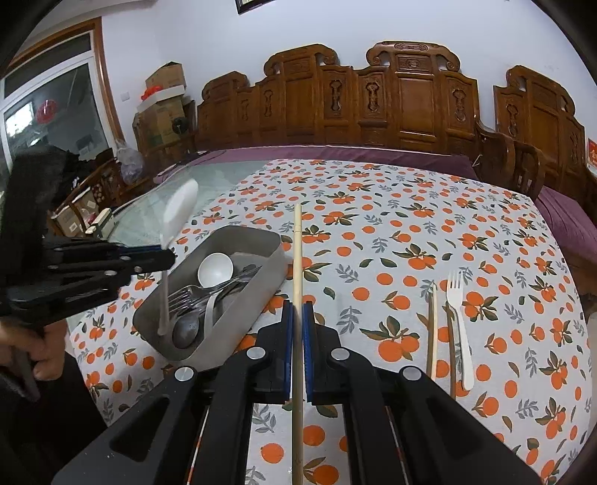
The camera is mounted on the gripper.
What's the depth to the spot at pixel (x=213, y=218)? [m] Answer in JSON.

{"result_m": 0.484}

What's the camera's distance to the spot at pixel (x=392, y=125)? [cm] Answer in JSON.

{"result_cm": 102.0}

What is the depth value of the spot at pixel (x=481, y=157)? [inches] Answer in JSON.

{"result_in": 27.3}

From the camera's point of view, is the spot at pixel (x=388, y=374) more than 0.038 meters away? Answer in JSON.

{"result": true}

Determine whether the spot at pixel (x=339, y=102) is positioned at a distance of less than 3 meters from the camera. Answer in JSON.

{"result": true}

